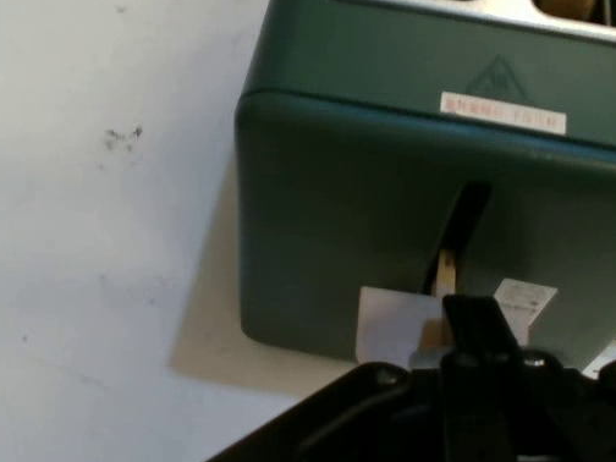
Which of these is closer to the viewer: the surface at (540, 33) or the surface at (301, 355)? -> the surface at (540, 33)
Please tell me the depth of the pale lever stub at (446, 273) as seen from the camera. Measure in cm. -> ~21.6 cm
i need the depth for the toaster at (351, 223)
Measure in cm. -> ~21.1 cm
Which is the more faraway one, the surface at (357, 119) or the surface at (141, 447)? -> the surface at (141, 447)
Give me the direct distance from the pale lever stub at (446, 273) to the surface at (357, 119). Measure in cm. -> ~6.2 cm
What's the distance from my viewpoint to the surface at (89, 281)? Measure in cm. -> ~33.5 cm
